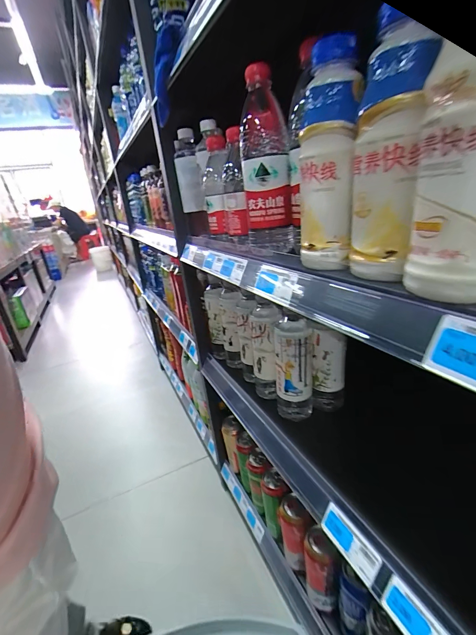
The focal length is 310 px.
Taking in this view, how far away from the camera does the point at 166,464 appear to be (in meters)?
1.077

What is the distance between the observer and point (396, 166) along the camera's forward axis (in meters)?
0.229

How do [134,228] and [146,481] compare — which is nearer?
[146,481]

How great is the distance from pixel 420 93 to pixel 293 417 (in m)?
0.469

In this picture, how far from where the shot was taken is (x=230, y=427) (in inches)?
31.88

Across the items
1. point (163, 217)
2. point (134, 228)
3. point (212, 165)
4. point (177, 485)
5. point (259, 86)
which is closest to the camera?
point (259, 86)

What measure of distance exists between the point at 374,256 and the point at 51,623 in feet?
1.087

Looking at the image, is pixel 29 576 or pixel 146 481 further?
pixel 146 481

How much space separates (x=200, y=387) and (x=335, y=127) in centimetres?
82.6

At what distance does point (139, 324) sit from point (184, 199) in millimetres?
1652

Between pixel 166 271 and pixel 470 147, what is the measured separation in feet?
3.150

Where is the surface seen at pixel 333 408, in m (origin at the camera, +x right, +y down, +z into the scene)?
(0.171, 0.164, 0.550)

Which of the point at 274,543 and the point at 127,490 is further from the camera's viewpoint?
the point at 127,490

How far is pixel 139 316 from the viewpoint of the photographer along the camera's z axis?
2172mm

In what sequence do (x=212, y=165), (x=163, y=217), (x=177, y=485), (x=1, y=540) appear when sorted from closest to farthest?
(x=1, y=540) < (x=212, y=165) < (x=163, y=217) < (x=177, y=485)

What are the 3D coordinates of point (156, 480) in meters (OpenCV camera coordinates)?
(-0.273, 0.546, 1.029)

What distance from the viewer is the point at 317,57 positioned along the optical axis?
10.87 inches

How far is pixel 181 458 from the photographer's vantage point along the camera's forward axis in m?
1.084

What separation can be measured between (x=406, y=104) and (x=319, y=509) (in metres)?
0.453

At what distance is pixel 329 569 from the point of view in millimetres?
512

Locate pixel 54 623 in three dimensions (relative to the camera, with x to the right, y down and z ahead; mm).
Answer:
(-108, 181, 181)

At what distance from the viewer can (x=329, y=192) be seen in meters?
0.290

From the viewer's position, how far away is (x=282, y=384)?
0.514 m
